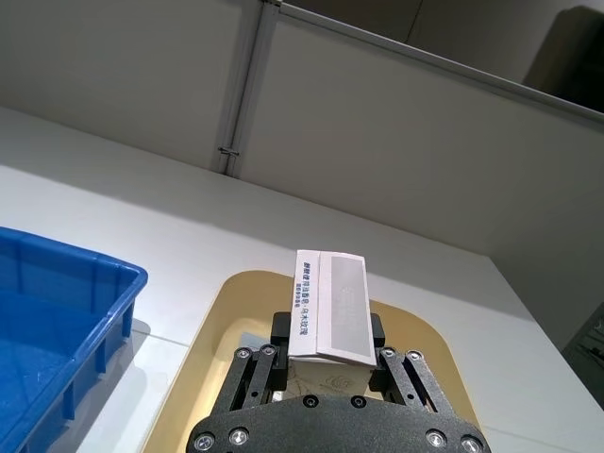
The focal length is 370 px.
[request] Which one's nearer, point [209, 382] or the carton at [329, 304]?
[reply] The carton at [329, 304].
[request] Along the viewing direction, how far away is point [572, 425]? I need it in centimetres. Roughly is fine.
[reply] ~45 cm.
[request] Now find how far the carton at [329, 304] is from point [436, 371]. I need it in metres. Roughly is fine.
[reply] ~0.30 m.
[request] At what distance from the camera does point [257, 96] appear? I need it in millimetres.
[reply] ~766 mm.
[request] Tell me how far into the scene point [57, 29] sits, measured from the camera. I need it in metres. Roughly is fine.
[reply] ~0.73 m.
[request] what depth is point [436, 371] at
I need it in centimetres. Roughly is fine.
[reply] ~39 cm.
